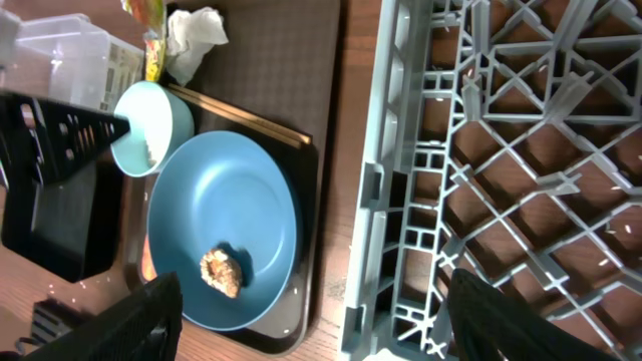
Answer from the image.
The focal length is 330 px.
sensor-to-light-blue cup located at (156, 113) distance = 44.2 cm
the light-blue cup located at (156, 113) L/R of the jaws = left
